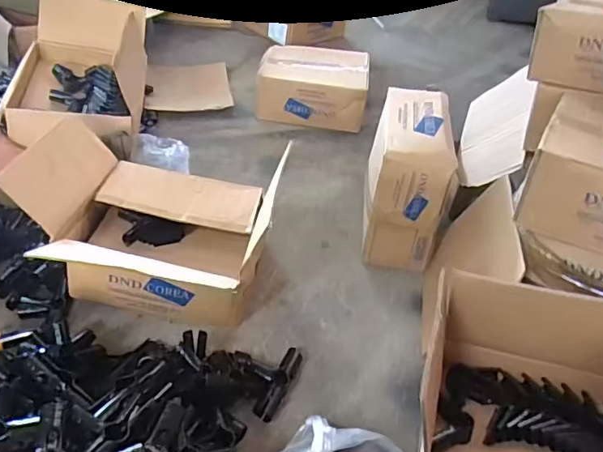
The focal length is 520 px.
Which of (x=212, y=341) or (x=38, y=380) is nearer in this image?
(x=38, y=380)

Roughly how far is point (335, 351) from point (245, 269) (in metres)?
0.232

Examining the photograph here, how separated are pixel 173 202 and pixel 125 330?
0.901ft

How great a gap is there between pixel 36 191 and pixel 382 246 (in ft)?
2.233

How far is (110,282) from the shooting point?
0.923m

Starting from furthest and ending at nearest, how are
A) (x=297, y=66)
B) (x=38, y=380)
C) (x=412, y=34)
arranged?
1. (x=412, y=34)
2. (x=297, y=66)
3. (x=38, y=380)

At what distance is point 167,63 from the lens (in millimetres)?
1822

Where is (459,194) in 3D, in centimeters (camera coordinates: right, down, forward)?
(39.3, -8.0, 130.8)

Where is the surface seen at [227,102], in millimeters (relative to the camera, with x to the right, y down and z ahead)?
(-231, -384, 1610)

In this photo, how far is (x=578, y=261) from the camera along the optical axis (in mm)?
852

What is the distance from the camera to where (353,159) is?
1.466 m

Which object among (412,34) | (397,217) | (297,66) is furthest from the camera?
(412,34)

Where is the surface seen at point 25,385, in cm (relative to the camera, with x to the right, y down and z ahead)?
(-40.4, 23.3, 75.1)

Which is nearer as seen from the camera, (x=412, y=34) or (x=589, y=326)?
(x=589, y=326)

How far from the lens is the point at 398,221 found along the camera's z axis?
3.522 ft

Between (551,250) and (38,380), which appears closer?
(38,380)

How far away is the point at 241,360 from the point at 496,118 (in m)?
0.857

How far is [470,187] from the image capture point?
1.291m

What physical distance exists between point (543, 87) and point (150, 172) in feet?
2.699

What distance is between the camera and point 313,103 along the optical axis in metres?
1.579

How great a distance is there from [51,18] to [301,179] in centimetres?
80.5

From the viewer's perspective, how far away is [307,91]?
1570 millimetres

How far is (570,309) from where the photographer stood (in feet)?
2.518
